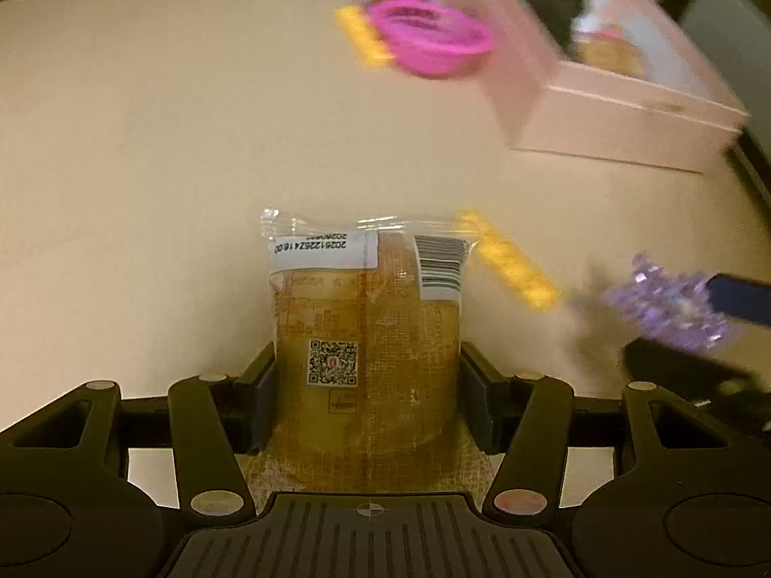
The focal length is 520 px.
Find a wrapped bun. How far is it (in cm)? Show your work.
Pixel: (367, 326)
Opposite edges: (276, 355), (458, 358)
Span in pixels = sqrt((458 - 276)**2 + (358 - 355)**2) = 182 px
Physical span ~ 4.8 cm
Depth = focal length * physical span / span in pixels = 520 * 4.8 / 182 = 13.7 cm
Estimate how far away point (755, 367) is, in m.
0.25
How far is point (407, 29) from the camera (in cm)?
29.5
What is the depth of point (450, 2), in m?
0.38
